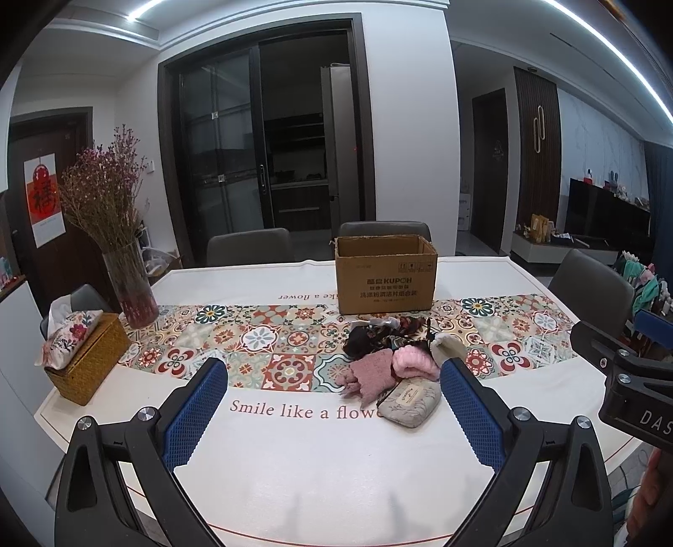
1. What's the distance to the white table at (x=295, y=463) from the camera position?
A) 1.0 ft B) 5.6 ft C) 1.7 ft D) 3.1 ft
A
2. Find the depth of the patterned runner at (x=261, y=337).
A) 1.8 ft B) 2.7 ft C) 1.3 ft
A
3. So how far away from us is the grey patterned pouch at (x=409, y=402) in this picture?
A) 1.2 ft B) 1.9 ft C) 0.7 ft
A
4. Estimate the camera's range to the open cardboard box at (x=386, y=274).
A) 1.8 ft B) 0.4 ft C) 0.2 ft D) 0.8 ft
A
